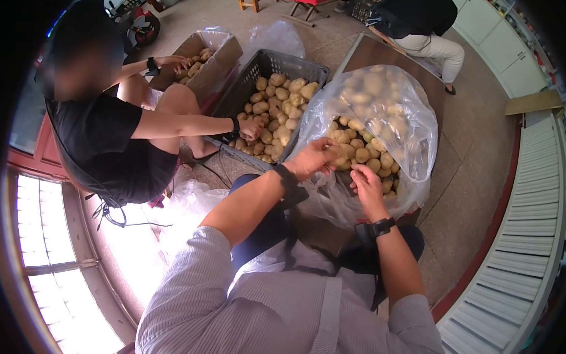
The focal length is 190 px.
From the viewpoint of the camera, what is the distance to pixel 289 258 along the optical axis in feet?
1.383

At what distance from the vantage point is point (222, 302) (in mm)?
214

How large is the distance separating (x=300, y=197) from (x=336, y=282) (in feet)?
0.688

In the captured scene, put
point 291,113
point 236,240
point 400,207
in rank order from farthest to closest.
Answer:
point 291,113
point 400,207
point 236,240

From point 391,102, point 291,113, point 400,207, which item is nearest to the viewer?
point 400,207

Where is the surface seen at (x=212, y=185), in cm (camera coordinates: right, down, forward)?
(-36.5, 3.9, 93.2)

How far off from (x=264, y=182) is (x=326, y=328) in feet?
0.958

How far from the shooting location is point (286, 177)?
424 millimetres

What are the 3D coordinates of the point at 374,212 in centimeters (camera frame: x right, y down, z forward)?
(22.0, 8.5, 41.2)

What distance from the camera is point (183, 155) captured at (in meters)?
0.934

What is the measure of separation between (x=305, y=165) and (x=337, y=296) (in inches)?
10.75

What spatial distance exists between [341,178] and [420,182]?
0.910ft

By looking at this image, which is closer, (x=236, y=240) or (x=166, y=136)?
(x=236, y=240)

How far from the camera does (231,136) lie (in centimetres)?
67.5

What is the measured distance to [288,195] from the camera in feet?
1.433

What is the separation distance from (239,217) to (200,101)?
24.29 inches

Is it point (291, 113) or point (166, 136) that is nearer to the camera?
point (166, 136)

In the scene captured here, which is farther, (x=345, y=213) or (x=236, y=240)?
(x=345, y=213)

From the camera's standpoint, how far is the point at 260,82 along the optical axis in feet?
2.725

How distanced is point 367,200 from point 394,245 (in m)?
0.132

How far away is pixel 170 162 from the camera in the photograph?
2.097 feet

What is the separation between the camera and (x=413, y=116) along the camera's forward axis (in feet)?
1.497

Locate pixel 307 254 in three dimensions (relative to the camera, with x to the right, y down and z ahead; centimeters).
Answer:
(6.4, 20.8, 47.1)
